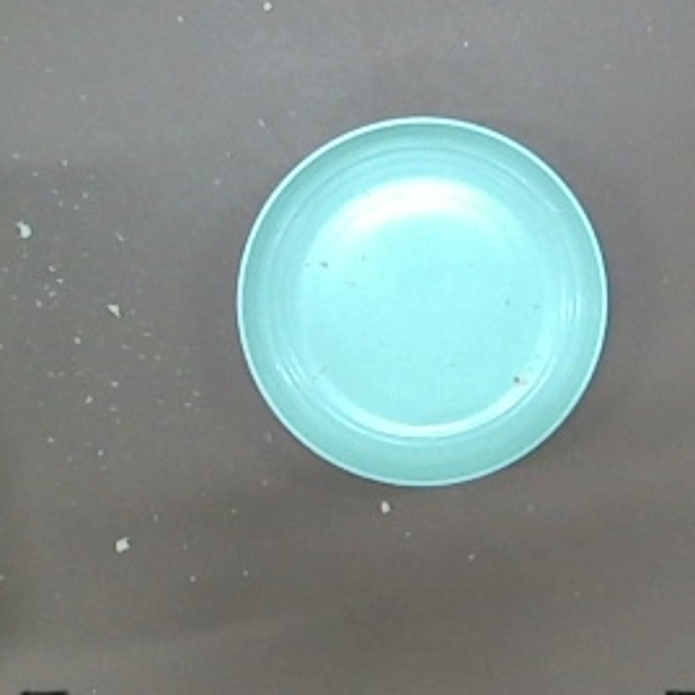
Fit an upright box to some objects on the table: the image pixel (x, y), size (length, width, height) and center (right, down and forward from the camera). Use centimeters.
- blue plate: [422, 300], [19.4, 19.4, 1.9], [4.1, -2.4, 55.0] cm

